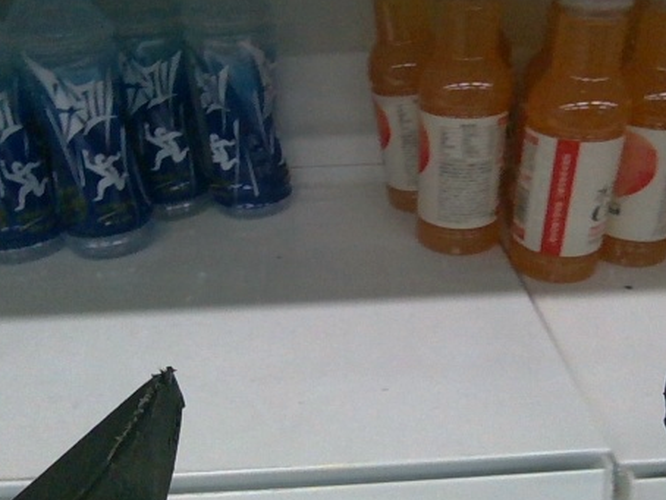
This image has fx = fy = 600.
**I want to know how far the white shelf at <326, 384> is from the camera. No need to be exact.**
32 centimetres

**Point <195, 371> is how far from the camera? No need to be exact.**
34 centimetres

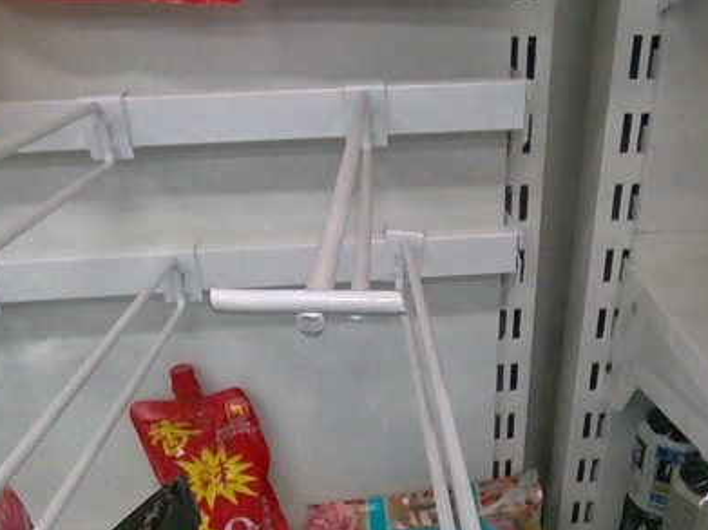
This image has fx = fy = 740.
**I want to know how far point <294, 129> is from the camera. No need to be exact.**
45 centimetres

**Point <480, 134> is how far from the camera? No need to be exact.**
49 centimetres

